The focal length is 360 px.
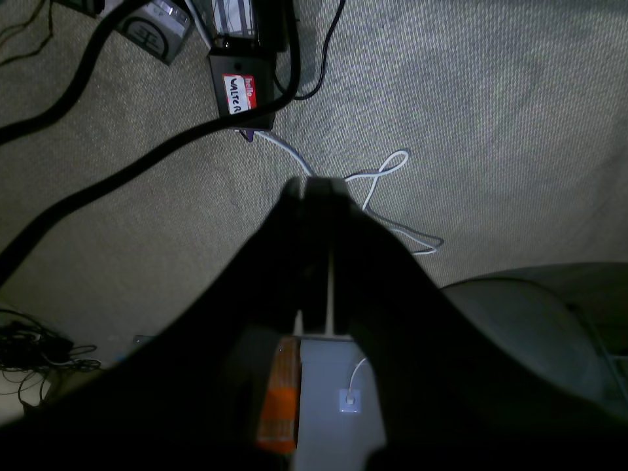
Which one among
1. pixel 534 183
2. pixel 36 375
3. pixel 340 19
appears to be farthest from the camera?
pixel 36 375

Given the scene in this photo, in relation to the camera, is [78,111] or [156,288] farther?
[156,288]

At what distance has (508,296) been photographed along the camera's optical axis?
115.2 cm

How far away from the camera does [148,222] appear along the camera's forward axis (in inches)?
41.00

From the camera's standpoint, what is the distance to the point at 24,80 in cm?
74.0

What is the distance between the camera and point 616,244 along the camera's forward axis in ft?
3.238

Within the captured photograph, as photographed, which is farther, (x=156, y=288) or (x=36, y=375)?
(x=36, y=375)

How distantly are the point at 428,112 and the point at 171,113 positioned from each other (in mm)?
543

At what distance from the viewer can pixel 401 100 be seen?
688mm

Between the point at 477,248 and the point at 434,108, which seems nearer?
the point at 434,108

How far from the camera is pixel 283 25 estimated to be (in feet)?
1.918

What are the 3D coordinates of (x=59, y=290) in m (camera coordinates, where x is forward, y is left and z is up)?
(1.354, 0.947, -0.204)

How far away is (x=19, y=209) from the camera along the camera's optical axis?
1030mm

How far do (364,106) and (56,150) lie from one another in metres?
0.739

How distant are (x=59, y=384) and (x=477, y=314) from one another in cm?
226.2

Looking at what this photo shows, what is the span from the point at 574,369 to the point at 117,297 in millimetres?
1566

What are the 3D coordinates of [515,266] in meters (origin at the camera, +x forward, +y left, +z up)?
(1.083, -0.618, -0.095)

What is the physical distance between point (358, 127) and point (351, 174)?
12.4cm

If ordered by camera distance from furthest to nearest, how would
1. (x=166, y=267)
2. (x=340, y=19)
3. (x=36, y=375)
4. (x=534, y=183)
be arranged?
(x=36, y=375), (x=166, y=267), (x=534, y=183), (x=340, y=19)

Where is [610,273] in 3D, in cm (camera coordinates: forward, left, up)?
(109.5, -93.2, -11.8)

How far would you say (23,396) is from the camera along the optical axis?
2.226 metres

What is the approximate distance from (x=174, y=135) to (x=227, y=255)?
1.422 feet

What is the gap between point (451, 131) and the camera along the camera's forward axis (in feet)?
2.404
